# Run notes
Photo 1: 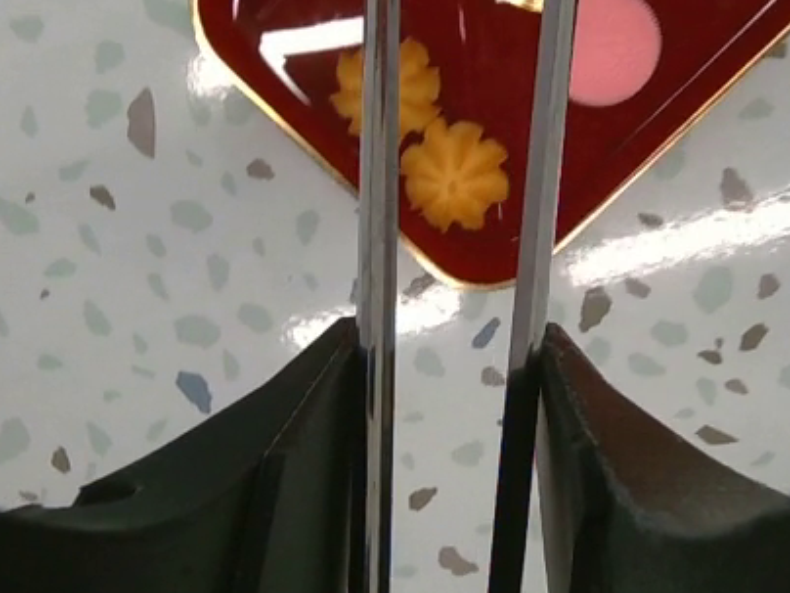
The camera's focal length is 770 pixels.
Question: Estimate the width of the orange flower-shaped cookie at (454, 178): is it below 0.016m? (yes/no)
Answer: no

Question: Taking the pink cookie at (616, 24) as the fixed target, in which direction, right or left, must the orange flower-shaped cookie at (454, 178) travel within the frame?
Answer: right

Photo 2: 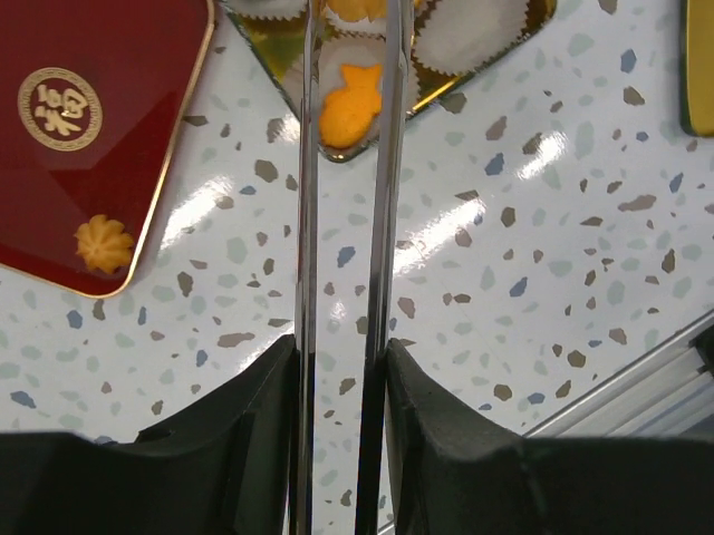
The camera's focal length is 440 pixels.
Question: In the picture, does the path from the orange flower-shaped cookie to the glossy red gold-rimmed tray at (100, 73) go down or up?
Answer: up

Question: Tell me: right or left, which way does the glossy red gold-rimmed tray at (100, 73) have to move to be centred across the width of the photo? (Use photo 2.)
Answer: right

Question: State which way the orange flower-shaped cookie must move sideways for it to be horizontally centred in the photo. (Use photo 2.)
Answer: right

